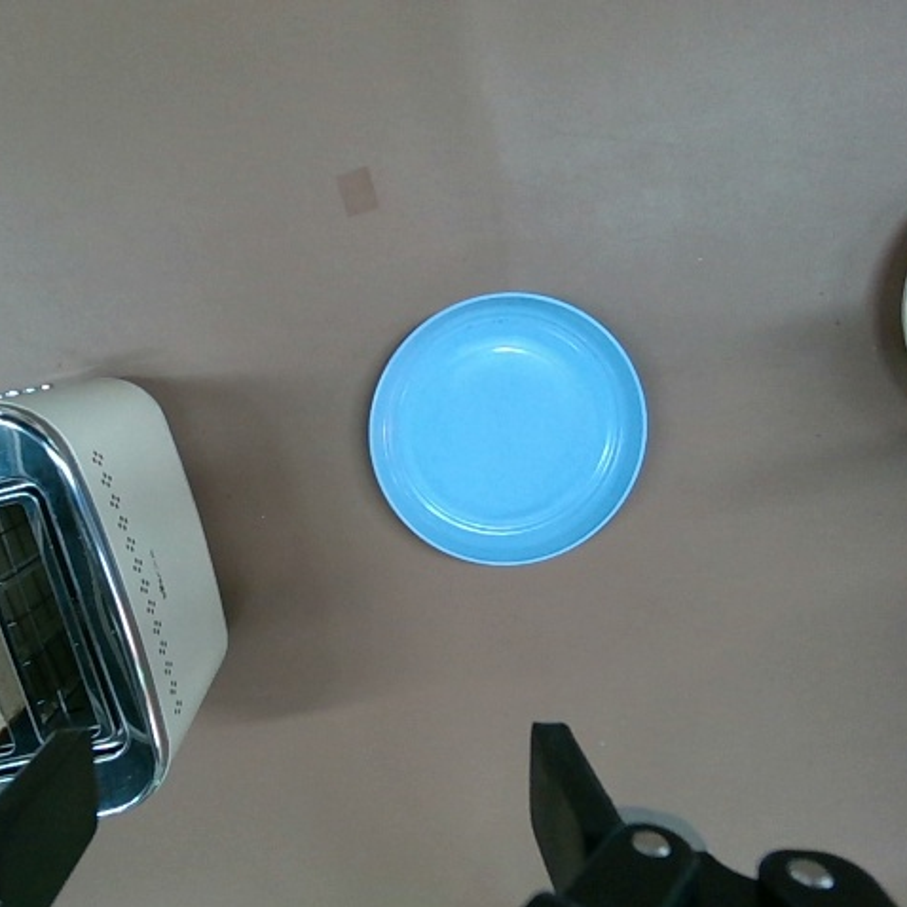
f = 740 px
| TCP approach distance the toaster at 48,488 (cm) | 22.3 |
| fingertip move to the blue plate at 507,408 (cm) | 11.5 to the right; 6.9 up; 38.6 forward |
| alignment offset from the gripper axis to the toaster at 48,488 (cm) | 15.6 to the left; 3.0 up |
